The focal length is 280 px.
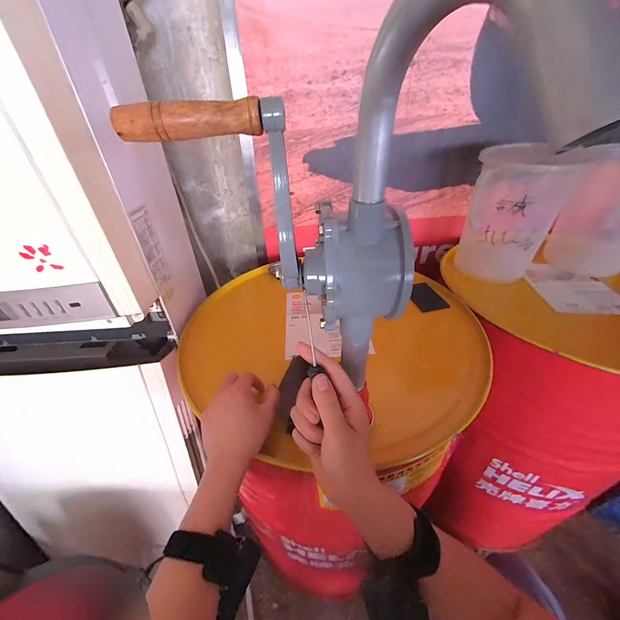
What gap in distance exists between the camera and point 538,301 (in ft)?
2.01

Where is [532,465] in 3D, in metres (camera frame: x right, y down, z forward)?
(0.530, 0.369, 0.655)

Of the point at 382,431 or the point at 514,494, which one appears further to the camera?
the point at 514,494

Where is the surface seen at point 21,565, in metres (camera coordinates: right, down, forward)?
(-0.726, 0.642, 0.692)

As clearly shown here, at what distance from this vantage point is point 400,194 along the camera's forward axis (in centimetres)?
75.7

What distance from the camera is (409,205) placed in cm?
77.9

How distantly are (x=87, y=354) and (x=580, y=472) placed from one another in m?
1.09

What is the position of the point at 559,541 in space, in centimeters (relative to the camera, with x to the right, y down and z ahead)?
(90.7, 84.2, 100.0)

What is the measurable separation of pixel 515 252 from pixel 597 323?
204mm

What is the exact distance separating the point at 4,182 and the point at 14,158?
0.03 meters

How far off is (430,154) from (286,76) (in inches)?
15.29

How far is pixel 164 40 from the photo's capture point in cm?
57.4

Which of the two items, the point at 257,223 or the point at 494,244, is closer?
the point at 494,244

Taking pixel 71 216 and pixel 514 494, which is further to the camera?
pixel 514 494

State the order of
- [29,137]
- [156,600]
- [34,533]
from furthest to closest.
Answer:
[34,533] > [29,137] > [156,600]

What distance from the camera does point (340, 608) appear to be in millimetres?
929

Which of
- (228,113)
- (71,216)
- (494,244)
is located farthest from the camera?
(494,244)

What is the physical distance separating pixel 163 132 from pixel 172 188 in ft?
1.50

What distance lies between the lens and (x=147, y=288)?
1.520 feet

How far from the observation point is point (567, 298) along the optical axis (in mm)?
612

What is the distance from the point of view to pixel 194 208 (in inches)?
30.16

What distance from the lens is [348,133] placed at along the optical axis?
26.65 inches

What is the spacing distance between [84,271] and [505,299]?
2.629 ft
